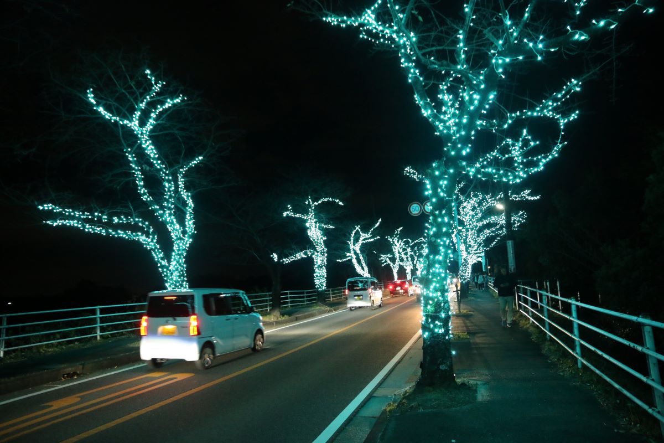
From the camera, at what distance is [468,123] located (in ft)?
29.4

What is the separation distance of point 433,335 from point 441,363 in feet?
1.48

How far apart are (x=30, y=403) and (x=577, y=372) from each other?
9.10 m

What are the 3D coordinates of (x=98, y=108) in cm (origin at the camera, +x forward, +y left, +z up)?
(1777, 776, 374)

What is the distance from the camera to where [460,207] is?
116 ft

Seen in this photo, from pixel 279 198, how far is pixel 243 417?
24793 mm

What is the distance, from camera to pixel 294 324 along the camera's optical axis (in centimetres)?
2394

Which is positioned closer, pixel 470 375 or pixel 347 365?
pixel 470 375

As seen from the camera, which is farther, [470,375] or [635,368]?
[635,368]

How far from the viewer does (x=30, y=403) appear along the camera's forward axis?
9031mm

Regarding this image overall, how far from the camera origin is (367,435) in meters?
6.52

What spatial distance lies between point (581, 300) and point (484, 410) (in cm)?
2050

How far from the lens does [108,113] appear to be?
1822cm

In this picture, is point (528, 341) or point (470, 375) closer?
point (470, 375)

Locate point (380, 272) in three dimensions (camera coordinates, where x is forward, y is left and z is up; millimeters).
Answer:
(78062, -7156, -7399)

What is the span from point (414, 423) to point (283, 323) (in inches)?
752

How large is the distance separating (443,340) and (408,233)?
58542mm

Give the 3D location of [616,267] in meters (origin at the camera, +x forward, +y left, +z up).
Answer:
(16.59, -8.84, -1.42)

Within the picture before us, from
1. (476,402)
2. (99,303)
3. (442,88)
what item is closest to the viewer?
(476,402)

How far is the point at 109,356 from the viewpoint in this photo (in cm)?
1342

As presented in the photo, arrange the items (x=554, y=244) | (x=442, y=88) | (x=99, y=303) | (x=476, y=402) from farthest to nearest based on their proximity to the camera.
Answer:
1. (x=99, y=303)
2. (x=554, y=244)
3. (x=442, y=88)
4. (x=476, y=402)

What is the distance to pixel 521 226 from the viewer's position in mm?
44969

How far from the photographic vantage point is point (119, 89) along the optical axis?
58.4 feet
